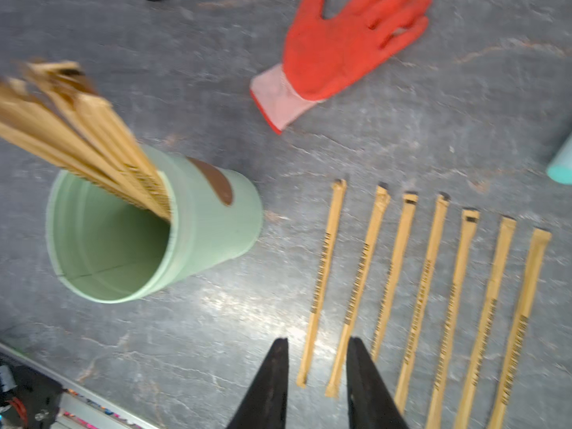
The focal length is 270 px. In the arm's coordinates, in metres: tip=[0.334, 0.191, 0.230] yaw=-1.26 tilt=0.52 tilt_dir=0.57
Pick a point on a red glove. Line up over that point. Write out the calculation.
Red glove: pixel (334, 49)
Going straight down, the gripper lands at: (342, 258)
Error right in the image ~ -0.009 m
Error up in the image ~ 0.223 m
Image right, in the arm's axes = (cos(yaw), sin(yaw)) = (cos(-1.26), sin(-1.26)) = (0.306, -0.952)
Image up, in the arm's axes = (-sin(yaw), cos(yaw)) = (0.952, 0.306)
Move = error right * image right + error up * image up = -0.009 * (0.306, -0.952) + 0.223 * (0.952, 0.306) = (0.210, 0.077) m
Target = tip + move = (0.334, 0.191) + (0.210, 0.077) = (0.544, 0.268) m
Distance to move = sqrt(0.210**2 + 0.077**2) = 0.224 m
Already lined up (within 0.02 m)? 0.224 >= 0.02, so no
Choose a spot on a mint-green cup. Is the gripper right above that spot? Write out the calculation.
Mint-green cup: pixel (119, 254)
Going straight down, the gripper lands at: (342, 258)
Error right in the image ~ -0.191 m
Error up in the image ~ 0.013 m
Image right, in the arm's axes = (cos(yaw), sin(yaw)) = (cos(-1.26), sin(-1.26)) = (0.306, -0.952)
Image up, in the arm's axes = (-sin(yaw), cos(yaw)) = (0.952, 0.306)
Move = error right * image right + error up * image up = -0.191 * (0.306, -0.952) + 0.013 * (0.952, 0.306) = (-0.046, 0.186) m
Target = tip + move = (0.334, 0.191) + (-0.046, 0.186) = (0.288, 0.377) m
Distance to move = sqrt((-0.046)**2 + 0.186**2) = 0.192 m
Lined up (within 0.02 m)? 0.192 >= 0.02, so no
